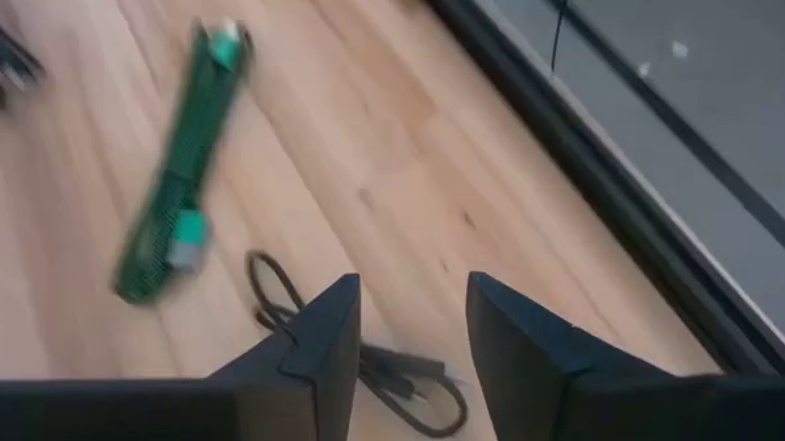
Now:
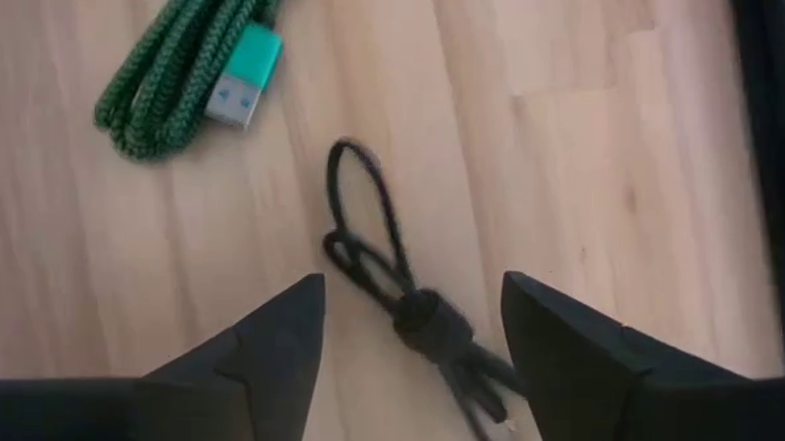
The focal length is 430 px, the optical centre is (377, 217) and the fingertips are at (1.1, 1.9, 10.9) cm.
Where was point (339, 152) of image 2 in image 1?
[251, 261]
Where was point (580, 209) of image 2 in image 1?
[431, 238]
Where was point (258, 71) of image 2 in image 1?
[192, 234]
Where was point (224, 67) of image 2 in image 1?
[172, 238]
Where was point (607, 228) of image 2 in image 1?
[457, 242]
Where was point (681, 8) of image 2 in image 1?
[455, 95]
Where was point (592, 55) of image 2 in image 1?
[402, 146]
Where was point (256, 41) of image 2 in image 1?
[187, 219]
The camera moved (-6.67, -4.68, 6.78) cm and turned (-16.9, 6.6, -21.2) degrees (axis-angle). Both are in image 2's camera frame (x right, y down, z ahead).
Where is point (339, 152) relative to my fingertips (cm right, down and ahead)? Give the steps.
Same point in image 1: (251, 261)
Lens distortion: small
With the camera's turn undone = (251, 261) rotated by (16.9, -6.6, 21.2) degrees = (207, 72)
Parallax in x = 207 − 339 = -132 px
Pixels from centre = 207 − 377 = -170 px
Depth = (focal length × move right − pixels from centre × move ahead) / parallax = (430 × (-6.67) − (-170) × 6.78) / (-132) = (-2868.1 − (-1152.6)) / (-132) = -1715.5 / (-132) = 13.0 cm
Right of the camera = (x − centre x) × depth / focal length = (339 − 377) × 13.0 / 430 = -1.1 cm
Down from the camera = (y − centre y) × depth / focal length = (152 − 217) × 13.0 / 430 = -2.0 cm
From the fingertips = (right, down, depth) − fingertips = (-1.1, -2.0, 13.0) − (1.1, 1.9, 10.9) = (-2.2, -3.9, 2.1) cm
Is that point where the fingertips would close? no
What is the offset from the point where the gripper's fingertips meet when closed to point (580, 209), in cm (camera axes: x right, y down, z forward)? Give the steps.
Same point in image 1: (431, 238)
Lens distortion: small
With the camera's turn undone = (431, 238) rotated by (16.9, -6.6, 21.2) degrees = (395, 122)
Parallax in x = 395 − 580 = -185 px
Pixels from centre = 395 − 377 = 18 px
Depth = (focal length × move right − pixels from centre × move ahead) / parallax = (430 × (-6.67) − 18 × 6.78) / (-185) = (-2868.1 − 122.04) / (-185) = -2990.14 / (-185) = 16.2 cm
Right of the camera = (x − centre x) × depth / focal length = (580 − 377) × 16.2 / 430 = 7.6 cm
Down from the camera = (y − centre y) × depth / focal length = (209 − 217) × 16.2 / 430 = -0.3 cm
From the fingertips = (right, down, depth) − fingertips = (7.6, -0.3, 16.2) − (1.1, 1.9, 10.9) = (6.5, -2.2, 5.3) cm
Is that point where the fingertips would close? no
